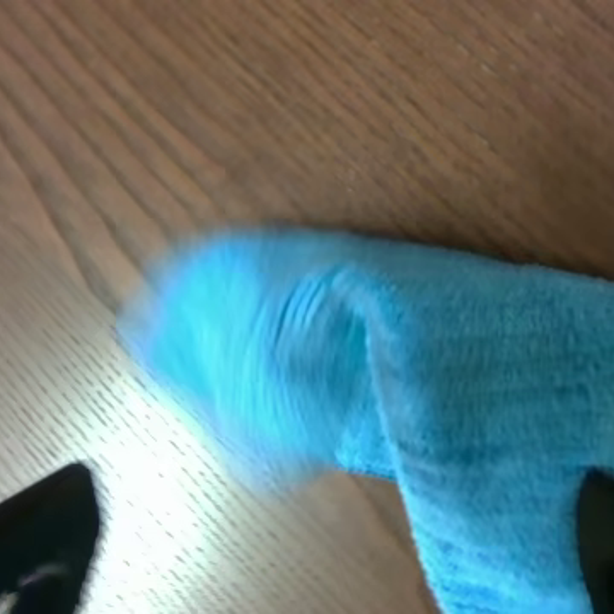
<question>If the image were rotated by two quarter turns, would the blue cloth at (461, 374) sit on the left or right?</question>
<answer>left</answer>
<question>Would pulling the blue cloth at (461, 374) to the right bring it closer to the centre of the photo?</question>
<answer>no</answer>
